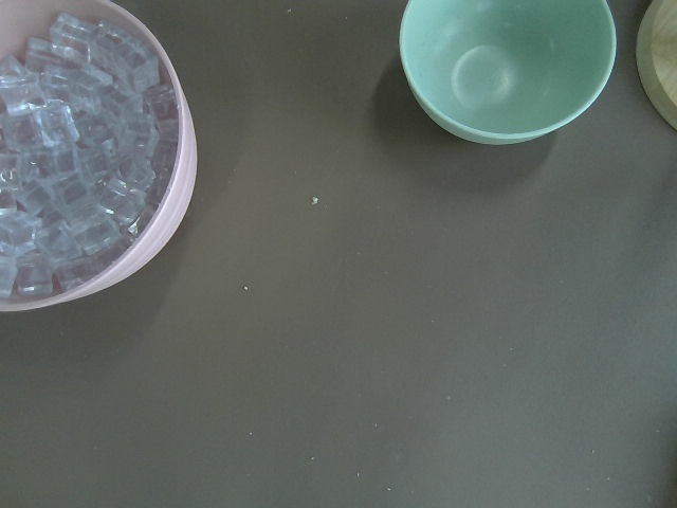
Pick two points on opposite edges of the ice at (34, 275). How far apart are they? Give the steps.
True size ≈ 2.1 cm
Opposite edges: (17, 275), (52, 275)
Apparent size = 52 − 17 = 35 px
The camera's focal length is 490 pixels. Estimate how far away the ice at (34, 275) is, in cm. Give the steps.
Distance from the camera = focal length × true size ÷ apparent size = 490 × 2.1 ÷ 35 = 29.4 cm
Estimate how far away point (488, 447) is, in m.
0.329
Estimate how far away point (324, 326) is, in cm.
35.1
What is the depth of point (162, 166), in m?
0.324
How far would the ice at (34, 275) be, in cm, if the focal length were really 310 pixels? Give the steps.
Distance from the camera = focal length × true size ÷ apparent size = 310 × 2.1 ÷ 35 = 18.6 cm
